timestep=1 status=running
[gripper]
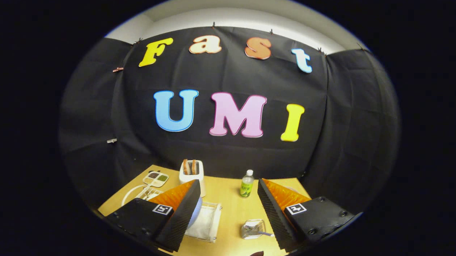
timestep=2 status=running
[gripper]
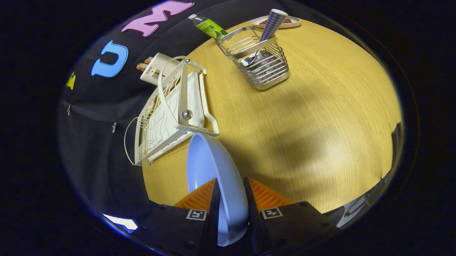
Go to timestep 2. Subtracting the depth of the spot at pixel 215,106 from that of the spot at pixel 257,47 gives -16.3 cm.
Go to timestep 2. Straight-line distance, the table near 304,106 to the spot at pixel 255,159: 11.9 cm.
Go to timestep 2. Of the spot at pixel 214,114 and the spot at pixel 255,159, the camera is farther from the spot at pixel 214,114.
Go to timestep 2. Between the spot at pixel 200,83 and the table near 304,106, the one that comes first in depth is the table near 304,106.
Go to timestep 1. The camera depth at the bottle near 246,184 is 50.5 cm.
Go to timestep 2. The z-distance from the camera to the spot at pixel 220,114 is 24.3 cm.
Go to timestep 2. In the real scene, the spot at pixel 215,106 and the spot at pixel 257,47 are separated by 17.9 cm, point to point.
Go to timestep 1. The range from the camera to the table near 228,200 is 51.7 cm.
